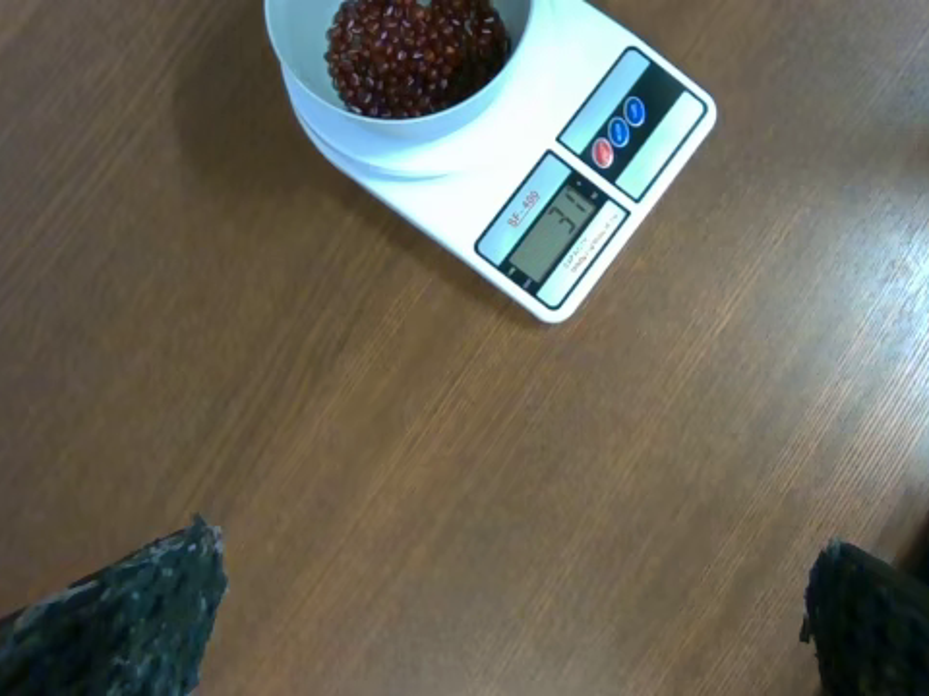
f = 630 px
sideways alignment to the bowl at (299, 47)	Left by 4.2in
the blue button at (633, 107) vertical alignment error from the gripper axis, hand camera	Up by 1.6in
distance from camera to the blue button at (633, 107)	13.3in
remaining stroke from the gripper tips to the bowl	10.2in
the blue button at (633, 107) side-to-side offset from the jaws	Right by 2.3in
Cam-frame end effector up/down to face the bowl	Up
